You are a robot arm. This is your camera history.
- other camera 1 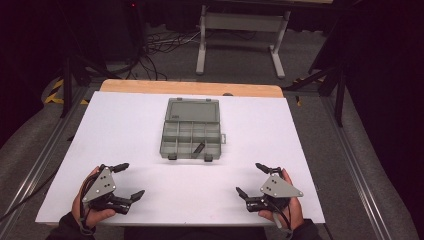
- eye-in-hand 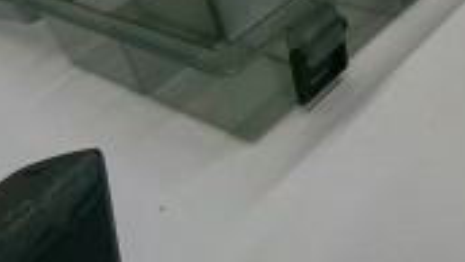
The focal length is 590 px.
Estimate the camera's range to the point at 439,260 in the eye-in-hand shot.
From where the picture was taken, the point at 439,260 in the eye-in-hand shot is about 15.8 cm away.
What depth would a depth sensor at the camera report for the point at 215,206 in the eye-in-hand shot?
The camera sees the point at 215,206 in the eye-in-hand shot at a depth of 20.2 cm.
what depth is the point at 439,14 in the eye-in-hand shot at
Looking through the camera, the point at 439,14 in the eye-in-hand shot is about 25.7 cm away.
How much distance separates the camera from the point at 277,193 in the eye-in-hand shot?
Along the camera's viewing axis, the point at 277,193 in the eye-in-hand shot is 19.9 cm out.
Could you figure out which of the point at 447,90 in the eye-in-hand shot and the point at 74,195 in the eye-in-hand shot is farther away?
From the camera's viewpoint, the farther of the point at 447,90 in the eye-in-hand shot and the point at 74,195 in the eye-in-hand shot is the point at 447,90 in the eye-in-hand shot.
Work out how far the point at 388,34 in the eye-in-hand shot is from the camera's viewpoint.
The point at 388,34 in the eye-in-hand shot lies at roughly 25.6 cm from the camera.
